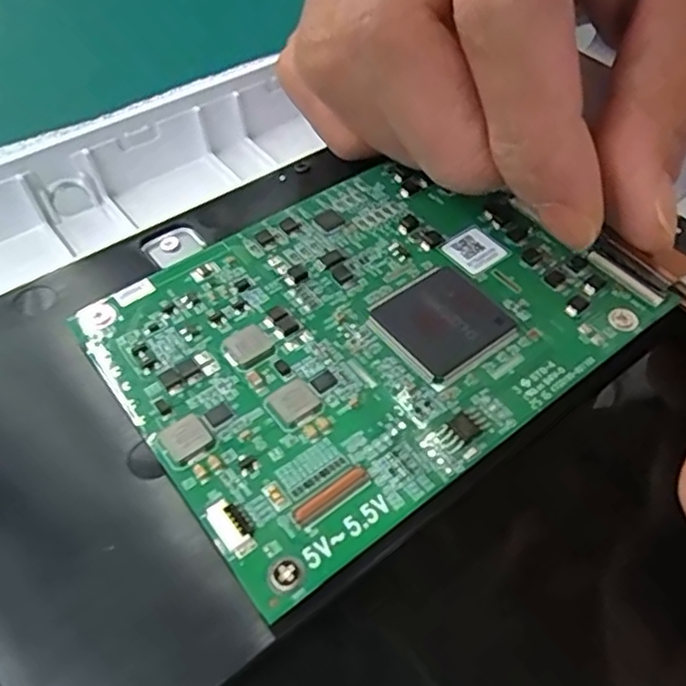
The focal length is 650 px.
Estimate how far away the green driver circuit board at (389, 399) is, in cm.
12.3
